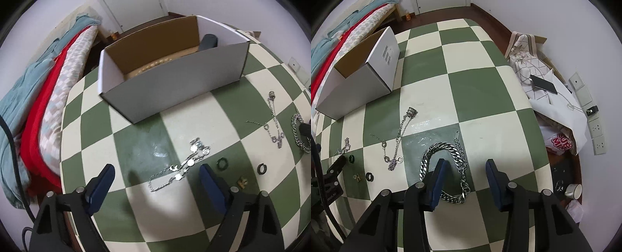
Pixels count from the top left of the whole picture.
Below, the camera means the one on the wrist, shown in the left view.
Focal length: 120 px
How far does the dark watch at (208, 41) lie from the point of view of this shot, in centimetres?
About 11.4 centimetres.

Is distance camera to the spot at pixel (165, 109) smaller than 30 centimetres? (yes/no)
Yes.

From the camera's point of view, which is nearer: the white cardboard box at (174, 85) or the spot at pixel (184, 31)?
The white cardboard box at (174, 85).

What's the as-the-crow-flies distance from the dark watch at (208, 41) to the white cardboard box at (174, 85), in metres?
About 0.086 metres.

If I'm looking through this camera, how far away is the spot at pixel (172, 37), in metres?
About 0.163 metres.

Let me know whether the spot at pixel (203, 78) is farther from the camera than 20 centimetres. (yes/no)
No.

